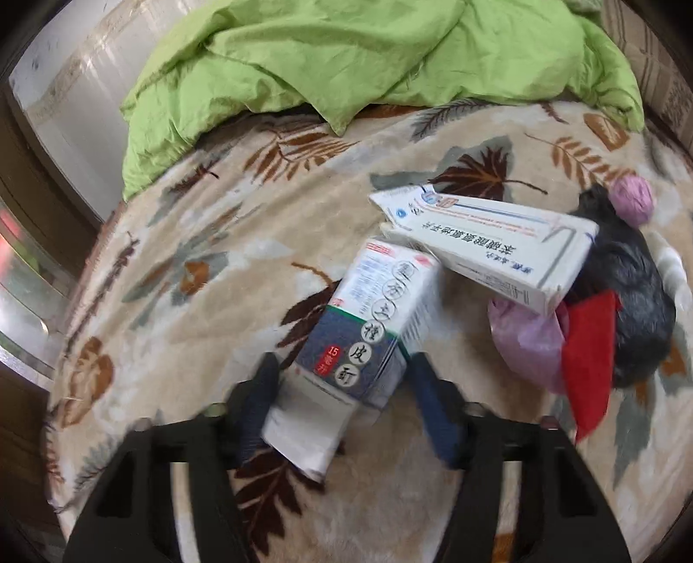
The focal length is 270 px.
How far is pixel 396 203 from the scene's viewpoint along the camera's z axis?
151 mm

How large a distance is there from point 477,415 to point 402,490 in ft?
0.182

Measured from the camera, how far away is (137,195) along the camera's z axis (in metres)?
0.368

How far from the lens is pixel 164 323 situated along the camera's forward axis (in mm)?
176

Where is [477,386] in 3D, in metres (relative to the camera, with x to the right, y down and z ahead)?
(0.063, 0.047, 0.110)

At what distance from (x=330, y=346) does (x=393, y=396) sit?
0.040 meters

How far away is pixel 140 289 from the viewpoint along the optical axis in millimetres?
215

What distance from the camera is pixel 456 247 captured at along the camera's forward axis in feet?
0.347

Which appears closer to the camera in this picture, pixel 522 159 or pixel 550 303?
pixel 550 303

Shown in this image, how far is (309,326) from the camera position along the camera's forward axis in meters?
0.147

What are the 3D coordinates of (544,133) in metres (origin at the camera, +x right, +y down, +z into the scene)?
(0.238, -0.186, 0.211)

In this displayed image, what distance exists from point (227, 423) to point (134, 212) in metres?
0.456

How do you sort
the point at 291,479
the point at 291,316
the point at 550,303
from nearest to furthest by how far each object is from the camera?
the point at 550,303, the point at 291,479, the point at 291,316

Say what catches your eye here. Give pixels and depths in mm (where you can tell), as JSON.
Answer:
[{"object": "green duvet", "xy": [347, 56]}, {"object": "pink bag", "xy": [529, 338]}, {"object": "red scrap", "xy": [589, 347]}, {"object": "long white box", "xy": [494, 243]}, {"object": "cream blanket", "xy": [195, 269], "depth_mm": 201}, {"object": "small box", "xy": [368, 329], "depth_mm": 109}]

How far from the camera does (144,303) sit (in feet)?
0.658

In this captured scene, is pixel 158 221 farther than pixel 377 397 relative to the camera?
Yes

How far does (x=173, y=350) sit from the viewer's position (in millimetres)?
160

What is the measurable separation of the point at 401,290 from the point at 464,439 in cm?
6.6
